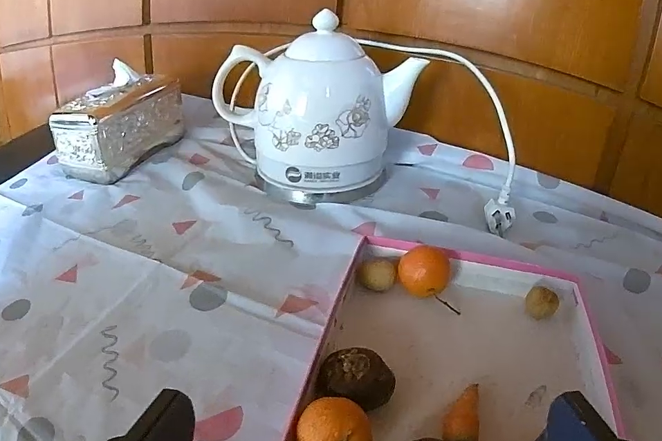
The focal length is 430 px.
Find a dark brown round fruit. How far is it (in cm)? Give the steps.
Location: (352, 372)
Edges: (322, 364), (394, 389)
Size in the image = sqrt((394 - 322)^2 + (389 - 364)^2) = 76 px
Physical size: about 4.4 cm
Distance = focal length * physical size / size in the image = 430 * 4.4 / 76 = 24.9 cm
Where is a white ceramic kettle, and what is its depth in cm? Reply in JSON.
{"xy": [325, 110], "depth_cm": 38.2}
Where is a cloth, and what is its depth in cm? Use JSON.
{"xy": [41, 314], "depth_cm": 26.9}
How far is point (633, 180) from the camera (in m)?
0.465
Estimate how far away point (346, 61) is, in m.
0.381
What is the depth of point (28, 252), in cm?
32.9
